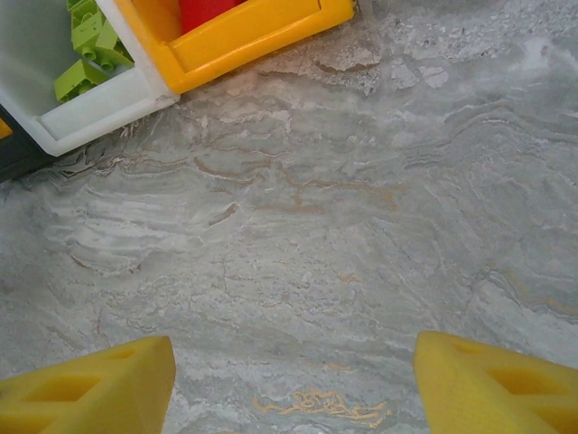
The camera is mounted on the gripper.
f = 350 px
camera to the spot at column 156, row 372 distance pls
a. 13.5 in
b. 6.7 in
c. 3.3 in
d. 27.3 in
c

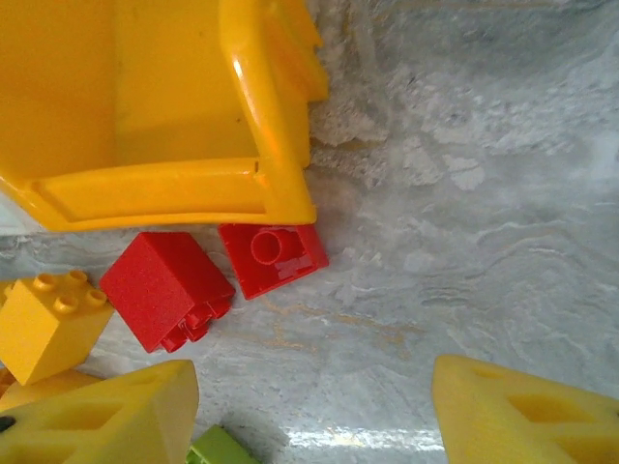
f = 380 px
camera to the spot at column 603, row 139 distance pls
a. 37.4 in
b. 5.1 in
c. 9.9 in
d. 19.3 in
b

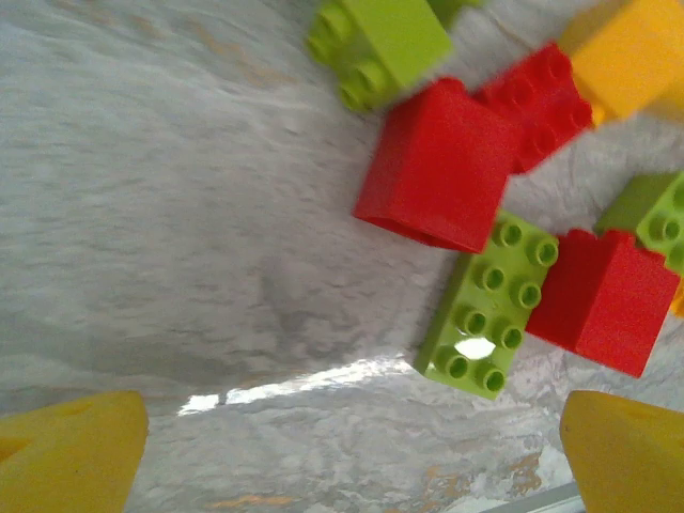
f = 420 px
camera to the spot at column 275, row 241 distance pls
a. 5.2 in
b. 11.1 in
a

